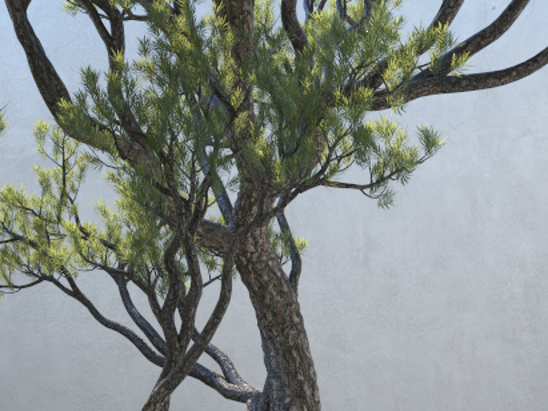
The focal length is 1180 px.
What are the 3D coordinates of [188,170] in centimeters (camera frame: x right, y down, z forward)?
(-17, -7, 239)

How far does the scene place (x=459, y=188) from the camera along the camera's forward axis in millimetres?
6257

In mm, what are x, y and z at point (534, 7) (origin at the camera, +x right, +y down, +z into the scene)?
(1373, -1033, 6459)

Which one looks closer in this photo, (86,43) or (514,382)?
(86,43)

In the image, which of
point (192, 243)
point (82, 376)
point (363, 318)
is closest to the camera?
point (192, 243)

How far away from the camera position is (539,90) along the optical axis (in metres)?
6.42

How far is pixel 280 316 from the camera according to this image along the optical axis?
2.99 meters

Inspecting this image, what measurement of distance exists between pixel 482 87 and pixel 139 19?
1.35 metres

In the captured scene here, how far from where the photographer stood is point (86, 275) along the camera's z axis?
5.73 m

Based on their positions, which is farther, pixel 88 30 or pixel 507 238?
pixel 507 238

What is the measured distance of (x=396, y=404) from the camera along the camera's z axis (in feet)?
19.9

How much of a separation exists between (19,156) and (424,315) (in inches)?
86.8

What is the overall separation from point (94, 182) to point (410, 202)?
163cm

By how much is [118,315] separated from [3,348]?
1.89ft

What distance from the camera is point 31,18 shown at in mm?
5798

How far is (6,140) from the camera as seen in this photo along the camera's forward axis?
5.70 metres

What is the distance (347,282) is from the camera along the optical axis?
19.9ft

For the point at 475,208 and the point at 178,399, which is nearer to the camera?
the point at 178,399

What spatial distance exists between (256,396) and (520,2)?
1.25 meters

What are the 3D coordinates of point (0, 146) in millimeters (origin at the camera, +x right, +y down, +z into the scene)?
(-1306, -280, 5698)

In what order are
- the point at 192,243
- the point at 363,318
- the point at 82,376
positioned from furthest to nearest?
the point at 363,318
the point at 82,376
the point at 192,243

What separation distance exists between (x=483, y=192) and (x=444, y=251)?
1.24 ft

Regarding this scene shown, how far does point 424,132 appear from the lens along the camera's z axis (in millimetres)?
2176
